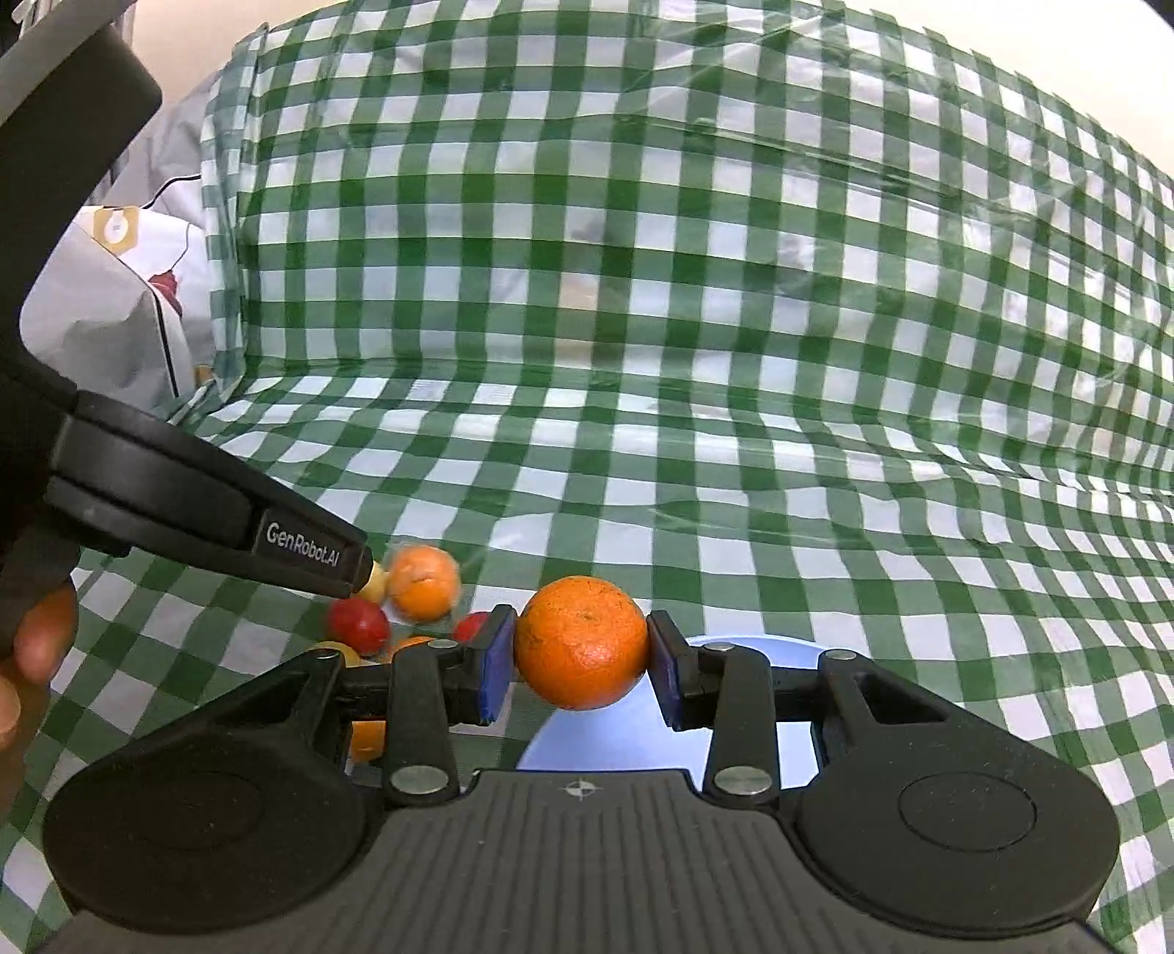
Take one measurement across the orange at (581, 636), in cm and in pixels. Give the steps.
Physical span ≈ 3.3 cm
Edge pixels: (581, 576), (581, 709)
Span in the image = 709 - 576 = 133 px
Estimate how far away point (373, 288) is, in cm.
45.6
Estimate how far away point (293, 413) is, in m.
0.42
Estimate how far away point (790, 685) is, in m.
0.09
